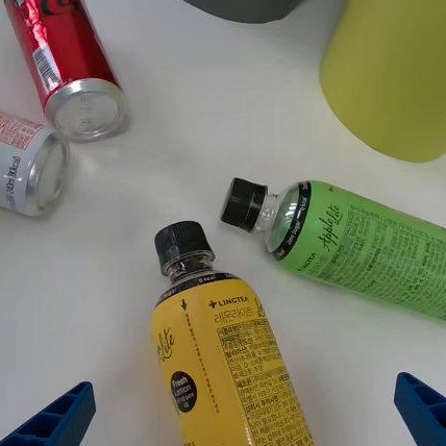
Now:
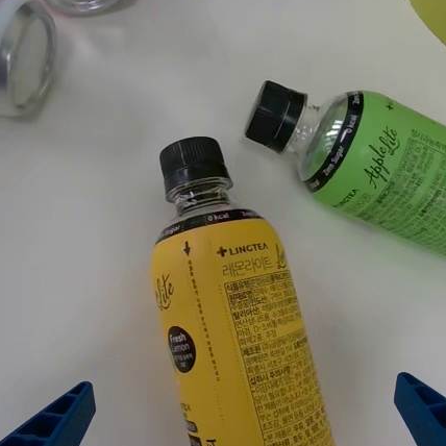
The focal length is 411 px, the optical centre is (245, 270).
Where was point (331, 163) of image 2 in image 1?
[292, 234]
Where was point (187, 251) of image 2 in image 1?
[184, 307]
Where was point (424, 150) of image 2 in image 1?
[362, 219]
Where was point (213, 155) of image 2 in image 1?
[197, 234]
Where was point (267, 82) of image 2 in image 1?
[235, 179]
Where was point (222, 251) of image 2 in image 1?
[213, 304]
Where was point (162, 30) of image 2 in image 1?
[148, 148]
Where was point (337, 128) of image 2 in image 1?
[293, 209]
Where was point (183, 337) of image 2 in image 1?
[185, 379]
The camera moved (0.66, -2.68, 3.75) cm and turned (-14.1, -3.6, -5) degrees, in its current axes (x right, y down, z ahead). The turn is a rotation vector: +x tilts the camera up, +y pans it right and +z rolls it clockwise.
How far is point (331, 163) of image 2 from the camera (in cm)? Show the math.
Match in image 1: (292, 234)
Lens distortion: small
Without the rotation = (292, 234) rotated by (14.1, 3.6, 5) degrees = (329, 133)
Disparity in y = 133 - 163 = -30 px
Pixels from centre = 133 - 270 = -137 px
Depth = (focal length × move down - pixels from centre × move ahead) / disparity = (411 × (-2.68) - (-137) × 3.75) / (-30) = (-1101.48 - (-513.75)) / (-30) = -587.73 / (-30) = 19.6 cm
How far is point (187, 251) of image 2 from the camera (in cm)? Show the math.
Match in image 1: (184, 307)
Lens distortion: small
Without the rotation = (184, 307) rotated by (14.1, 3.6, 5) degrees = (211, 201)
Disparity in y = 201 - 251 = -50 px
Pixels from centre = 201 - 270 = -69 px
Depth = (focal length × move down - pixels from centre × move ahead) / disparity = (411 × (-2.68) - (-69) × 3.75) / (-50) = (-1101.48 - (-258.75)) / (-50) = -842.73 / (-50) = 16.9 cm
